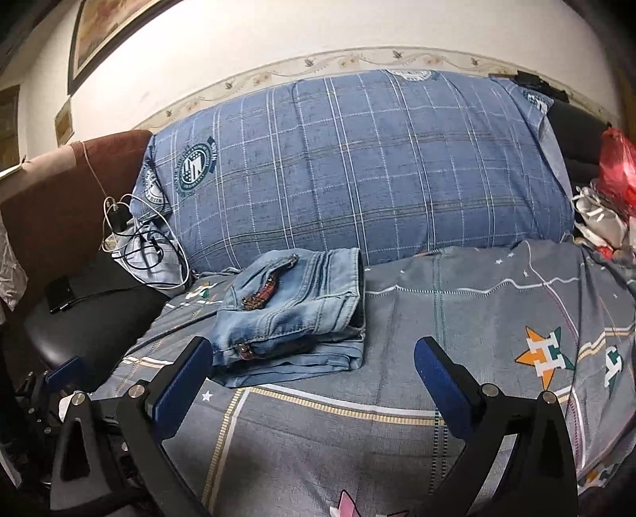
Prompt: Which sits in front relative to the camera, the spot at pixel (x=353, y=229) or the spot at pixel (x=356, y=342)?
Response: The spot at pixel (x=356, y=342) is closer to the camera.

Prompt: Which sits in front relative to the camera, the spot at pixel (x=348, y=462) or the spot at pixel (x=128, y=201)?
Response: The spot at pixel (x=348, y=462) is closer to the camera.

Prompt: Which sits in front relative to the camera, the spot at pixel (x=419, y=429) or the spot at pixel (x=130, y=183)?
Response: The spot at pixel (x=419, y=429) is closer to the camera.

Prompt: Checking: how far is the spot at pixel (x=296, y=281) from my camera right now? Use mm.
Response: Roughly 338 millimetres.

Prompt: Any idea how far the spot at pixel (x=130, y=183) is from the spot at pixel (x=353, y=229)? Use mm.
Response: Just about 775 millimetres.

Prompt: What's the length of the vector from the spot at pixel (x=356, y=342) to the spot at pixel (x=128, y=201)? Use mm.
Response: I get 709 millimetres.

